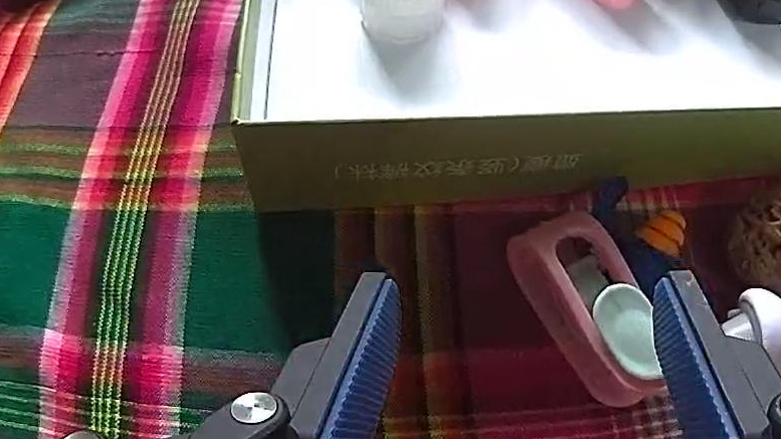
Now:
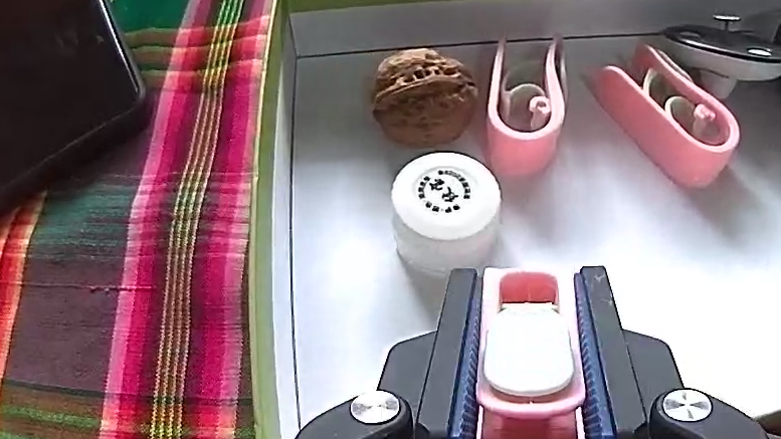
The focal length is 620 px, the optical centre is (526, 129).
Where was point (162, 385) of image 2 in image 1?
[149, 117]
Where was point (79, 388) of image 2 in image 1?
[75, 125]
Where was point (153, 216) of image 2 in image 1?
[160, 0]
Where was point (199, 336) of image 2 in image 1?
[188, 80]
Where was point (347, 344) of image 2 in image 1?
[312, 83]
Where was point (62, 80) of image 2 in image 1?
out of view
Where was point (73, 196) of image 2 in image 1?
out of view
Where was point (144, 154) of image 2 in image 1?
out of view
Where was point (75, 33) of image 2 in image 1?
out of view
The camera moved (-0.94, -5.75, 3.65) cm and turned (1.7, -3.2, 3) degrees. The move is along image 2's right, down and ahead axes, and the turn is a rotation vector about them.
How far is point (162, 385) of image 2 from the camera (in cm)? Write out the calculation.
Match in image 1: (149, 117)
Lens distortion: too large to triangulate
Depth ≈ 12.6 cm
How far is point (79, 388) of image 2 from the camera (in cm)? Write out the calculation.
Match in image 1: (75, 125)
Lens distortion: too large to triangulate
Depth ≈ 12.0 cm
